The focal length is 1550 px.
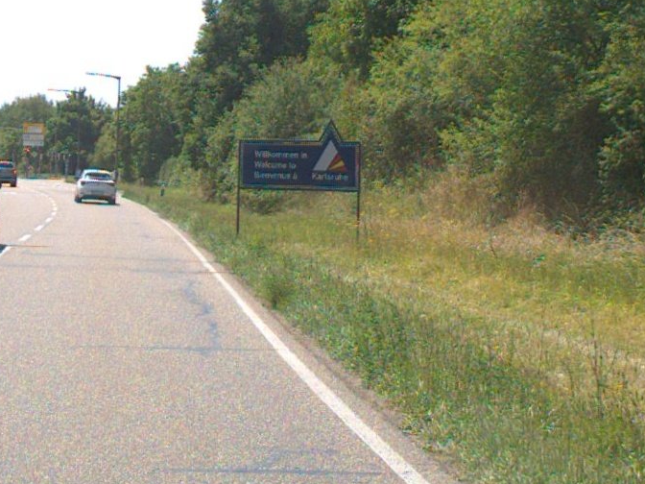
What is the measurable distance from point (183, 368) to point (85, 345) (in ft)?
5.30

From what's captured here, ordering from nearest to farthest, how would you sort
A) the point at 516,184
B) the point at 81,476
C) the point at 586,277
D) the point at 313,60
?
the point at 81,476 → the point at 586,277 → the point at 516,184 → the point at 313,60

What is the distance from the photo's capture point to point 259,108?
202 feet

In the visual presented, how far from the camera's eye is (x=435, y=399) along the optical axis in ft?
32.5

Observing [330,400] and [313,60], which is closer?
[330,400]

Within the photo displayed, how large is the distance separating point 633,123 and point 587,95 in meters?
1.15

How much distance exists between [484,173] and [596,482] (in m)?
32.2

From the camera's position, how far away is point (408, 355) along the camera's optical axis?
11472 millimetres

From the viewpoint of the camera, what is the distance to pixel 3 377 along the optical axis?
11.0 metres

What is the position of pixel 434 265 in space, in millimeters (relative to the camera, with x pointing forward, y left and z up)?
(24442, -1700, -335)

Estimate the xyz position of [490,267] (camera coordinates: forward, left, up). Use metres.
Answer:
(24.47, -2.56, -0.36)

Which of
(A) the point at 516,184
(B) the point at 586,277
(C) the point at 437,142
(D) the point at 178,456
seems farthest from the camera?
(C) the point at 437,142

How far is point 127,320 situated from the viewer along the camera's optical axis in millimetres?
15327

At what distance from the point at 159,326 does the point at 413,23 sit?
36.1 meters

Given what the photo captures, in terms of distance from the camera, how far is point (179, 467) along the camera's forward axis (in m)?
8.05

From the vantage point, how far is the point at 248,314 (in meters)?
16.5

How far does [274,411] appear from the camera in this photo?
389 inches

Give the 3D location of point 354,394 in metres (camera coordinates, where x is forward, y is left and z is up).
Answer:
(10.81, -0.21, -0.99)

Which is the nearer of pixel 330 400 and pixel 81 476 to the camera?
pixel 81 476

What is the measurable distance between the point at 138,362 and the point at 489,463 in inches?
177

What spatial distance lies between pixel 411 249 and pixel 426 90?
19966mm

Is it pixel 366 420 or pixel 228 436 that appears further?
pixel 366 420

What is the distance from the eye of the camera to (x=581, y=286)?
19.5 m
